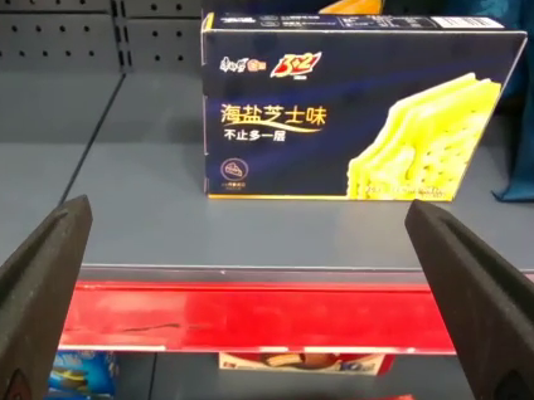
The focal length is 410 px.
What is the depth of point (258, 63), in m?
0.22
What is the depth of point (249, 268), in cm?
22.7
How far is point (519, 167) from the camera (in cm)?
28.2
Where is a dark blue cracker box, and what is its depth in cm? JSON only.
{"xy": [360, 111], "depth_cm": 23.2}
